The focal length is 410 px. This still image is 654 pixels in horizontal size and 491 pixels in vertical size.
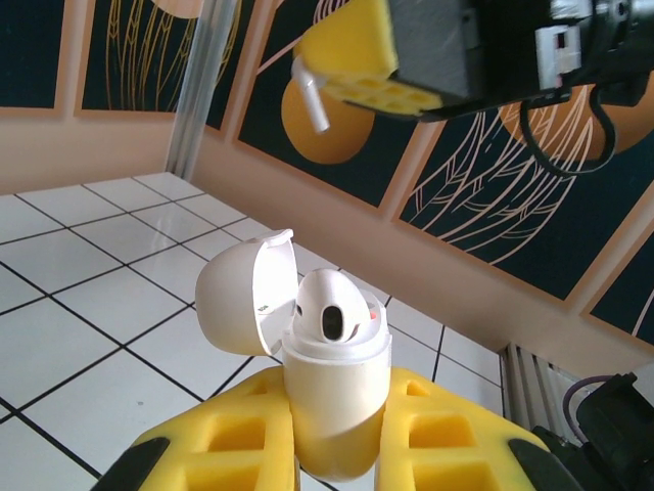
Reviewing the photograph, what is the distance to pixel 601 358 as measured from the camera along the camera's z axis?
67.4 cm

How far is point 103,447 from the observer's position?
30.0cm

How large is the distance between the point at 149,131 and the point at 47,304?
43.5cm

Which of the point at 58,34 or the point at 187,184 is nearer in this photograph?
the point at 58,34

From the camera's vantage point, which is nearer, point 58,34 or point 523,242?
point 58,34

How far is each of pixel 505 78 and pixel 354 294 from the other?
140mm

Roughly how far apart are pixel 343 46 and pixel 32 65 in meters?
0.525

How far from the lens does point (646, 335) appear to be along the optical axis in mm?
643

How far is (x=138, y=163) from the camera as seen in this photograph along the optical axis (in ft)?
2.449

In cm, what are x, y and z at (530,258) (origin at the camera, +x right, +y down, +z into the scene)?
(34.3, 1.7, 67.1)

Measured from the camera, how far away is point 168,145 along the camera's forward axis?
80.2 cm

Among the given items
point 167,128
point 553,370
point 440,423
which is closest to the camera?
point 440,423

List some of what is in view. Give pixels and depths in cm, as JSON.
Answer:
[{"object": "open charging case", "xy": [337, 378], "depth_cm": 6.8}]

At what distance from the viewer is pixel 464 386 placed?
1.797 ft

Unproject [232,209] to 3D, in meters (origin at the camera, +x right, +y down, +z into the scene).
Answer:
(-0.174, -0.073, 0.762)

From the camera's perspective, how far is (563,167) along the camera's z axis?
620mm

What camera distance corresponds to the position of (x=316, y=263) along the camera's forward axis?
698mm

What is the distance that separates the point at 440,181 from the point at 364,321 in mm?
654
